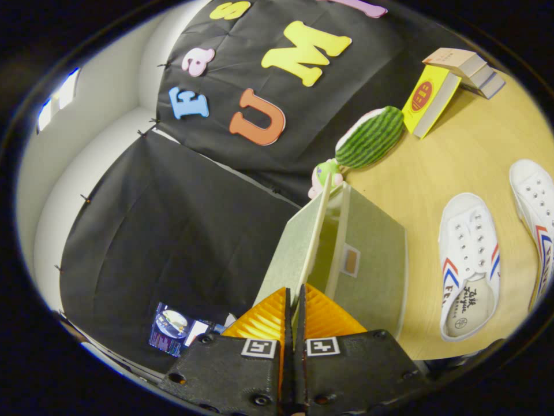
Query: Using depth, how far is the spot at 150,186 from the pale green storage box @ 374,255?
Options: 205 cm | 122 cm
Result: 122 cm
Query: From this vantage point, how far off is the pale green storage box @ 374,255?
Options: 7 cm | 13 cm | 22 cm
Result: 22 cm
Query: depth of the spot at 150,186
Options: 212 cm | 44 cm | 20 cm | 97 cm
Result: 97 cm
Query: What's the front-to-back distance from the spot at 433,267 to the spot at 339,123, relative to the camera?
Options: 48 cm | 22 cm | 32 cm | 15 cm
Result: 48 cm
